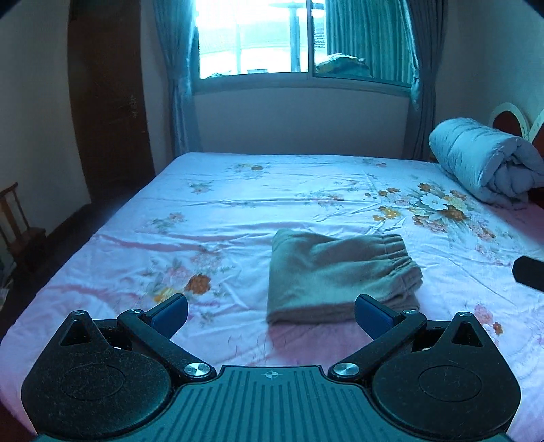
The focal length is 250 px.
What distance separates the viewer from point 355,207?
2.432 feet

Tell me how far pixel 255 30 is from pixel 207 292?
1.808 meters

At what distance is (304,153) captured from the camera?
5.410 ft

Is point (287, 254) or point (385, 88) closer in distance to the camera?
point (287, 254)

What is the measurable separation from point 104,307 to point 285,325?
1.209 feet

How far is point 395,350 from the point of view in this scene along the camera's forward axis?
0.070 meters

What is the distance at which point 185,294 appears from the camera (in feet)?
1.581

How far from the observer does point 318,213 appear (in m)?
0.716

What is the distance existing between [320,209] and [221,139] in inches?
46.73

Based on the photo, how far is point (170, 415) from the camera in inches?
1.70

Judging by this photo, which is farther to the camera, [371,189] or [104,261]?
[371,189]

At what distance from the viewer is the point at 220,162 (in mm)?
1189

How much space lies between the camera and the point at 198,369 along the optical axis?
0.062 meters

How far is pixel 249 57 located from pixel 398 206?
1.499m

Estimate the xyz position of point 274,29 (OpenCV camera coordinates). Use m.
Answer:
(0.029, -1.461, 1.369)

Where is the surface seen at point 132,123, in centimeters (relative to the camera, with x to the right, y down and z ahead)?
(-105.3, -84.9, 158.7)

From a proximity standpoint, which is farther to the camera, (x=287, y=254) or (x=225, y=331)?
(x=287, y=254)
